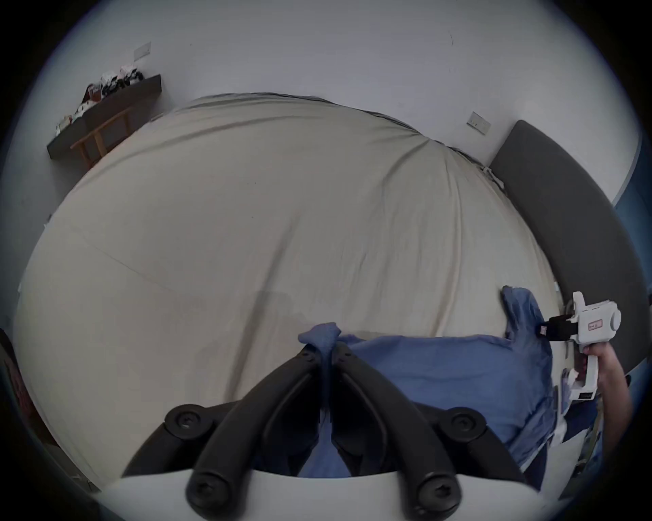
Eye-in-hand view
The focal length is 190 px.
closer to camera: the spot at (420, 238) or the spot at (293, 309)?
the spot at (293, 309)
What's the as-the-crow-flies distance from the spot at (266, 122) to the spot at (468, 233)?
649 millimetres
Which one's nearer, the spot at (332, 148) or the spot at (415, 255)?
the spot at (415, 255)
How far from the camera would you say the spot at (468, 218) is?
423 millimetres
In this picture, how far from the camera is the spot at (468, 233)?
381 millimetres
